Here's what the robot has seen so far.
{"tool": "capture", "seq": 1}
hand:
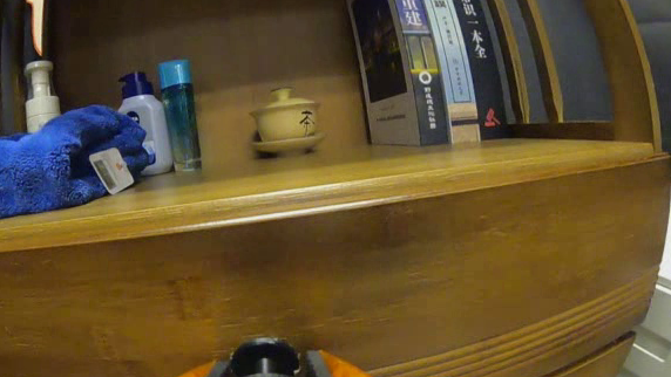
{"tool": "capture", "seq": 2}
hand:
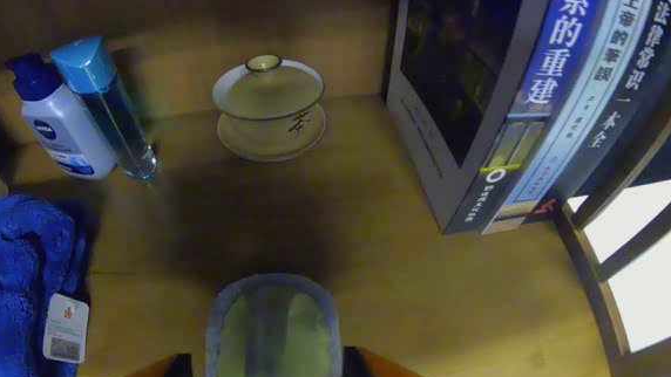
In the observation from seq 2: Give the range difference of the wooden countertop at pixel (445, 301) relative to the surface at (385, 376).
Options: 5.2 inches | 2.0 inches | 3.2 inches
5.2 inches

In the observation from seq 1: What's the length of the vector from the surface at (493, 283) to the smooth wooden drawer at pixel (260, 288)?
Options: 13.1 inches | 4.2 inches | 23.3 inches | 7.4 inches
4.2 inches

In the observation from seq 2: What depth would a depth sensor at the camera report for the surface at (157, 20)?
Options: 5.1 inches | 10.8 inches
10.8 inches

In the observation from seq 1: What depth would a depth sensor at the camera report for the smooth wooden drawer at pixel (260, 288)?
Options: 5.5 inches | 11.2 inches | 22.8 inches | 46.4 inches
5.5 inches

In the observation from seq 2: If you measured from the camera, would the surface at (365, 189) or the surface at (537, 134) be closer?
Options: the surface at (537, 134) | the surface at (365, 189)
the surface at (537, 134)

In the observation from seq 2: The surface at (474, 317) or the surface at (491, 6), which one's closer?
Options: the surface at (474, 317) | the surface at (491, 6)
the surface at (491, 6)

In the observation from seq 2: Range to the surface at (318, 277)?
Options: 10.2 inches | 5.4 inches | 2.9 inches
10.2 inches

